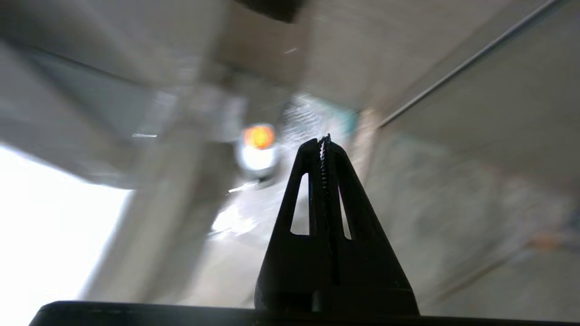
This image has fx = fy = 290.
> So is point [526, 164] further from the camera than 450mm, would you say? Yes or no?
yes
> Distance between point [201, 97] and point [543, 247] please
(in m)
0.915m
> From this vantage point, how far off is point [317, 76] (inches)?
23.6in
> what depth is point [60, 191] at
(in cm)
48.4cm
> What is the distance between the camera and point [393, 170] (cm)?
69.8cm
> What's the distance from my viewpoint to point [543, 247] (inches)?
28.3in
